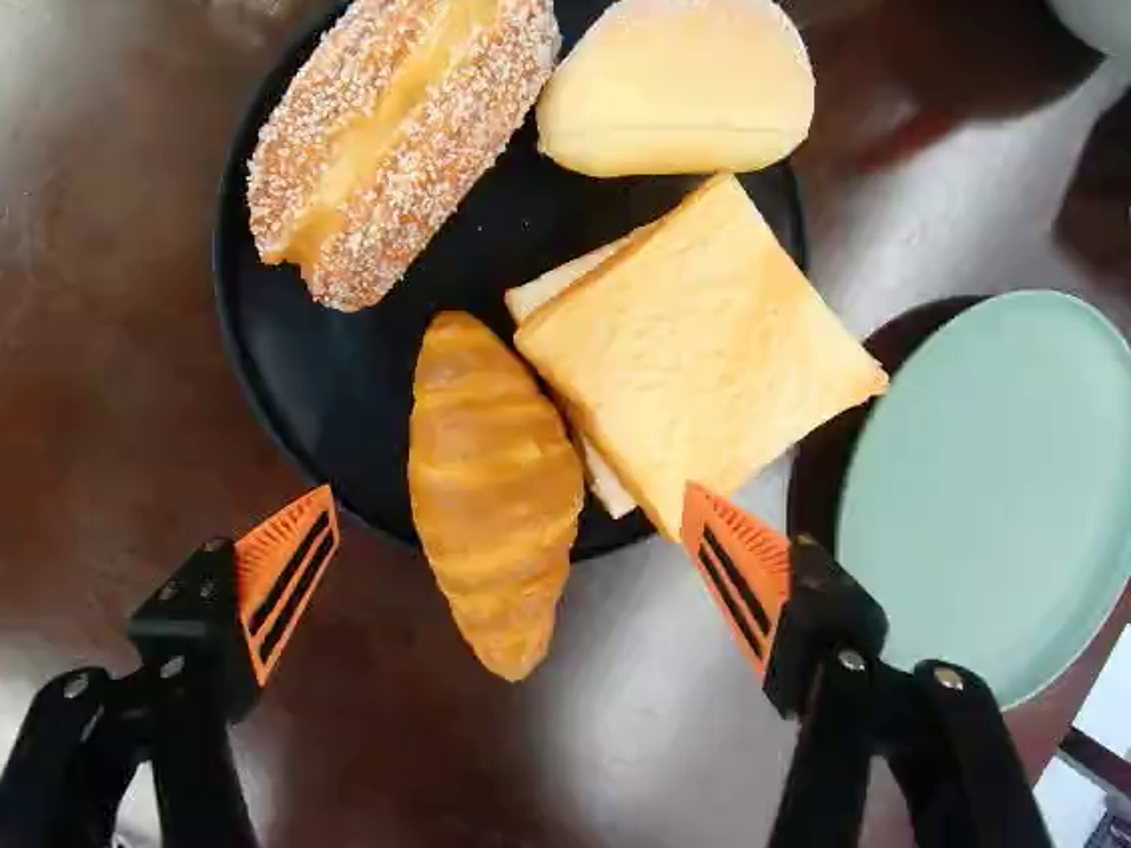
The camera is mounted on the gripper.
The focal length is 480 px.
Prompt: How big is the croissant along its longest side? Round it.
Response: 13 cm

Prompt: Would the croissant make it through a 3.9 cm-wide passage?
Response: no

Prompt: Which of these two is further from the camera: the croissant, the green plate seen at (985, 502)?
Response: the green plate

